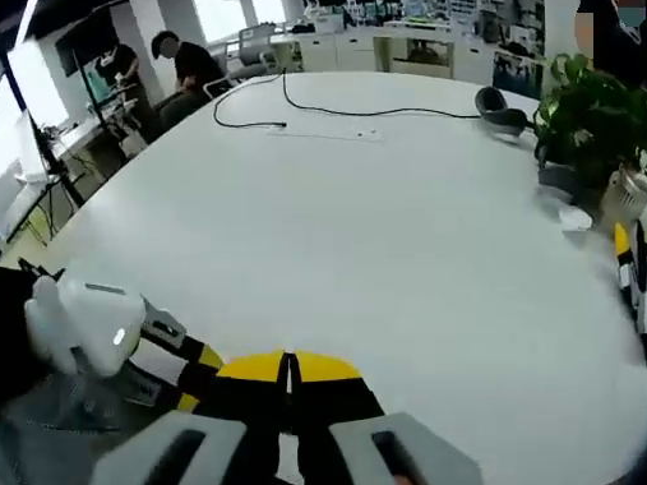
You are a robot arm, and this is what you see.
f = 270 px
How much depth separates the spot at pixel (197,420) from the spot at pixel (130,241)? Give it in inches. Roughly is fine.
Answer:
Approx. 14 in.
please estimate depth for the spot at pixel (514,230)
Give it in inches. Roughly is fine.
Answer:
Approx. 13 in.
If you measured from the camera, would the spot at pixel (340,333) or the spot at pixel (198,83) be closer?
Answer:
The spot at pixel (340,333).
